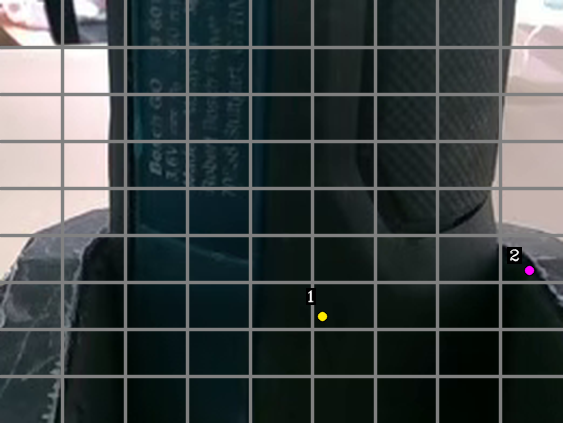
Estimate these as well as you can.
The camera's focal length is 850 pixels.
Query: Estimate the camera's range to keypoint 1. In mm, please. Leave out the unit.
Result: 72
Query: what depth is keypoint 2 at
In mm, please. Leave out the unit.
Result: 80
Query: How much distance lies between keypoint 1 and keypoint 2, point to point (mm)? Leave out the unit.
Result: 21
